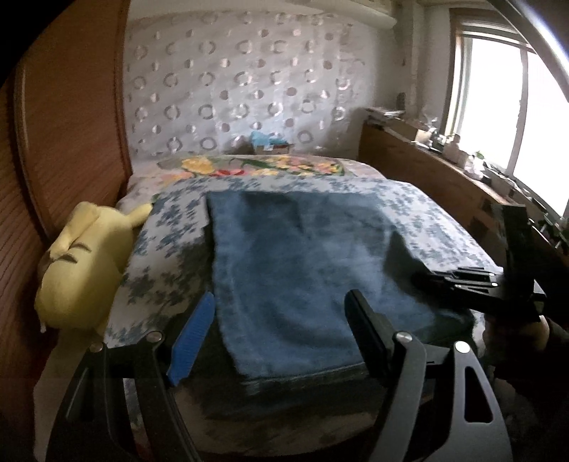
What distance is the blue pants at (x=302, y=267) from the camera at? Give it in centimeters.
approx. 23.0 centimeters
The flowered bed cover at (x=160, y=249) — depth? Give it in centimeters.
approx. 28.7 centimeters
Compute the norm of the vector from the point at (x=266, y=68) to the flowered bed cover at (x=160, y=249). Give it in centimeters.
approx. 204.8 centimeters
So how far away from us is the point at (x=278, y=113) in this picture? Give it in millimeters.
approx. 1895 millimeters
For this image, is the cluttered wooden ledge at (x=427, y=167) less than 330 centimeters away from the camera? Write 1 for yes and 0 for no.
1
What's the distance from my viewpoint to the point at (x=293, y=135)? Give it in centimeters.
approx. 204.8 centimeters
